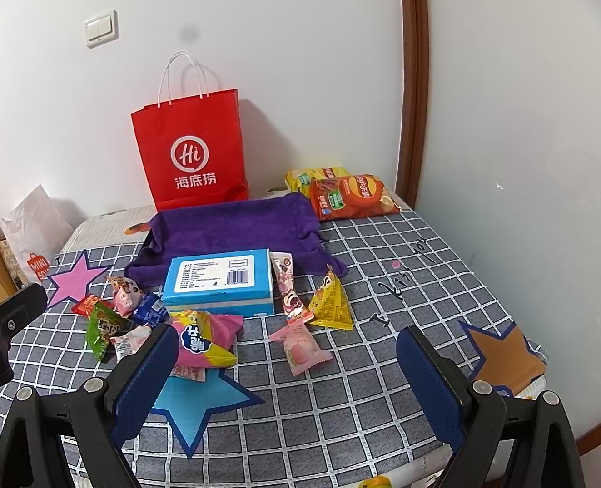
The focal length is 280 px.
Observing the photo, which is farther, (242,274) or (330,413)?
(242,274)

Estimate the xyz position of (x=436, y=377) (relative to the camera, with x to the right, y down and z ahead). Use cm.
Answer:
(4.4, 4.2, 7.5)

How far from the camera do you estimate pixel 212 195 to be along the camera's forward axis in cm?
60.7

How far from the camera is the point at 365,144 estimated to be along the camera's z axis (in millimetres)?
746

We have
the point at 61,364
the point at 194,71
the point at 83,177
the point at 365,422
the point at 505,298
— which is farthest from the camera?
the point at 83,177

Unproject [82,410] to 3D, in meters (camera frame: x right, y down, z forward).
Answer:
(-0.059, 0.045, 0.049)

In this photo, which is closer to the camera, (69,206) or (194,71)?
(194,71)

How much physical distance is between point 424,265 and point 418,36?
0.60 meters

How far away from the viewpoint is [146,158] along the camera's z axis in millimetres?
520

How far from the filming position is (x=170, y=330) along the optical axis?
9.8cm

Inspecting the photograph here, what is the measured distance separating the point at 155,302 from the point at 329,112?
60.1 cm

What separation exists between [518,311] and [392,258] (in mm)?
327

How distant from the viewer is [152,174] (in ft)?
1.79

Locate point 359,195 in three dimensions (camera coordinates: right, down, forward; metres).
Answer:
(0.128, -0.104, 0.591)

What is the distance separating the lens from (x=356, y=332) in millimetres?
366

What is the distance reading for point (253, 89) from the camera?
1.957ft

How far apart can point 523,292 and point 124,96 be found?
100.8cm

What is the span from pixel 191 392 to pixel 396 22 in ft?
2.98

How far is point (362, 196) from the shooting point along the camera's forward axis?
59.2 centimetres

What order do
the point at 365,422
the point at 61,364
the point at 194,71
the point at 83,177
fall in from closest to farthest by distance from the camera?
the point at 365,422 < the point at 61,364 < the point at 194,71 < the point at 83,177

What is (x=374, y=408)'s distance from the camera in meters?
0.27

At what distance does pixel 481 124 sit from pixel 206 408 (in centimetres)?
71.3

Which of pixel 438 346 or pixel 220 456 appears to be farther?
pixel 438 346
